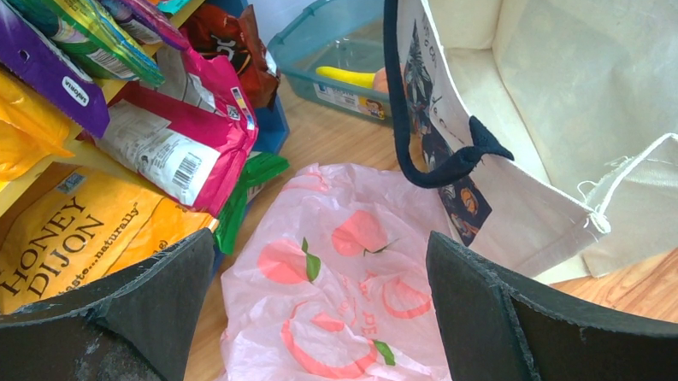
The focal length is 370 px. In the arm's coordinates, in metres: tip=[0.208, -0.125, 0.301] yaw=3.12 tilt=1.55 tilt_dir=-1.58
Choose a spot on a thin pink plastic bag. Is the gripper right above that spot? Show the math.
Thin pink plastic bag: at (332, 333)
Spot straight below the gripper: (360, 344)
Offset right in the picture ≈ -0.020 m
Offset up in the picture ≈ 0.009 m
Picture right, in the arm's axes = (cos(yaw), sin(yaw)) = (cos(3.12), sin(3.12)) = (-1.000, 0.022)
Picture up, in the arm's axes = (-sin(yaw), cos(yaw)) = (-0.022, -1.000)
Move = offset right × picture right + offset up × picture up = -0.020 × (-1.000, 0.022) + 0.009 × (-0.022, -1.000) = (0.020, -0.009) m
Target = tip + move = (0.208, -0.125) + (0.020, -0.009) = (0.228, -0.134) m
Distance to move = √(0.020² + (-0.009)²) = 0.022 m
Lined up (within 0.02 m)? 0.022 ≥ 0.02, so no
